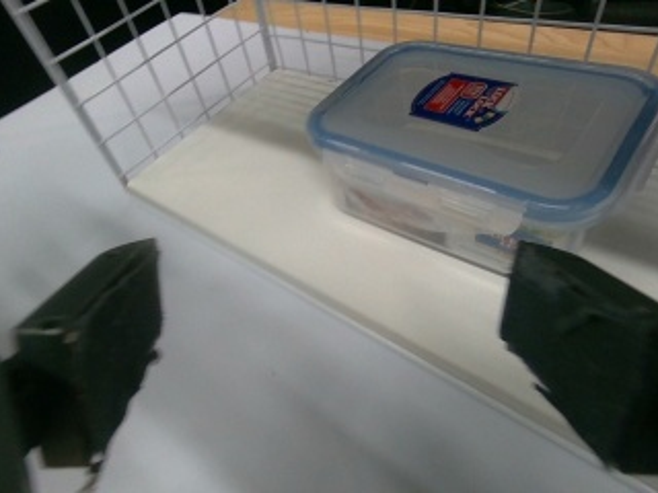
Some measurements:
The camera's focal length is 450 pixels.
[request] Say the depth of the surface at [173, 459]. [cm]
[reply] 17.3 centimetres
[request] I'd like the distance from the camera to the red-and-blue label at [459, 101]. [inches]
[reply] 7.5 inches
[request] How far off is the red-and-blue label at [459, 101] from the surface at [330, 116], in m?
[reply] 0.055 metres
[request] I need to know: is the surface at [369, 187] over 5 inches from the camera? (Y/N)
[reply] Y
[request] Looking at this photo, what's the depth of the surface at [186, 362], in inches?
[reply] 8.0 inches
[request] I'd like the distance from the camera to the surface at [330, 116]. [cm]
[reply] 20.3 centimetres
